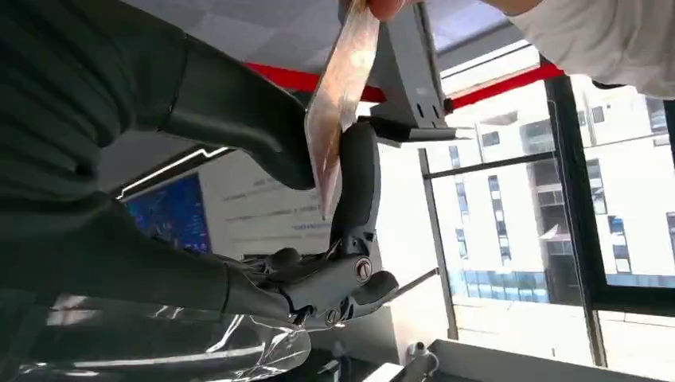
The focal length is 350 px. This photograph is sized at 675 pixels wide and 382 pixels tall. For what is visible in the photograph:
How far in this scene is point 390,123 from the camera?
99.7 centimetres
